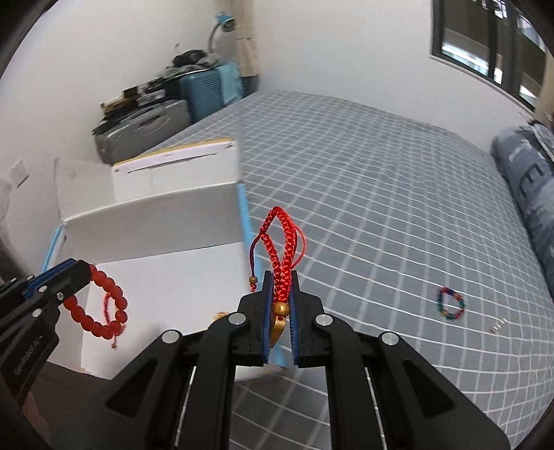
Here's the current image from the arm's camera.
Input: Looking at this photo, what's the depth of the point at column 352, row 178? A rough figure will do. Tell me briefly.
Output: 54 centimeters, roughly.
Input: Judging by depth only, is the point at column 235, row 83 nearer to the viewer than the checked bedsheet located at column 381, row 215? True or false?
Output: False.
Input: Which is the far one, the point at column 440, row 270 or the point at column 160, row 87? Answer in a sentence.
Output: My answer is the point at column 160, row 87.
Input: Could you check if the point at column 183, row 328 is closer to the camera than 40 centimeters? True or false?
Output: True.
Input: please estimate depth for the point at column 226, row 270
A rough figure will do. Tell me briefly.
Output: 32 centimeters, roughly.
